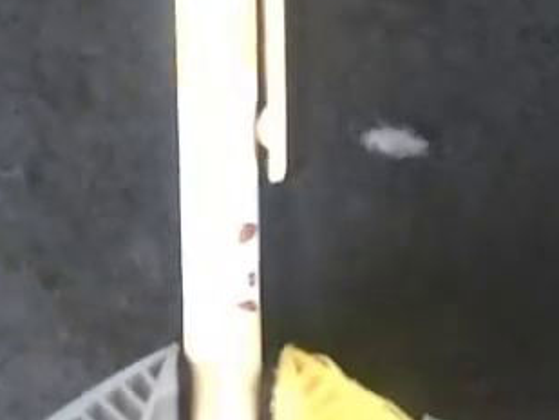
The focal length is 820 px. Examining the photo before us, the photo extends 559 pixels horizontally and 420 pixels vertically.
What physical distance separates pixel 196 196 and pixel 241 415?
1.28 inches

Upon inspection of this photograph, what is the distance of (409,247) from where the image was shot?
12.3 centimetres

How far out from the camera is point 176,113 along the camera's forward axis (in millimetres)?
118

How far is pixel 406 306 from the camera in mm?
125

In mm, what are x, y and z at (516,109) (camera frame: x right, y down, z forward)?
(33, -14, 117)

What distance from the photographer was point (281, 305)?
0.411 ft

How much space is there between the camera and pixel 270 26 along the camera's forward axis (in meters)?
0.115

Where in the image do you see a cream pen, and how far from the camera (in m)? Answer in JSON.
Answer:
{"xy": [221, 116], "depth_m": 0.112}

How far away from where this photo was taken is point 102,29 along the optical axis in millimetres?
117

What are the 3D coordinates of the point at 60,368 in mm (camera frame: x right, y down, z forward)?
(-35, 25, 130)

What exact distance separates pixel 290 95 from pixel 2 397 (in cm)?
6.7

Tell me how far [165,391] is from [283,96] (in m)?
0.044

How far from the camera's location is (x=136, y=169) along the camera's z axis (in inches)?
4.79

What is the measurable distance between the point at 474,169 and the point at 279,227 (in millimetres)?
29

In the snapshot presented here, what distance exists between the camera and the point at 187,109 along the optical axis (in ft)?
0.373
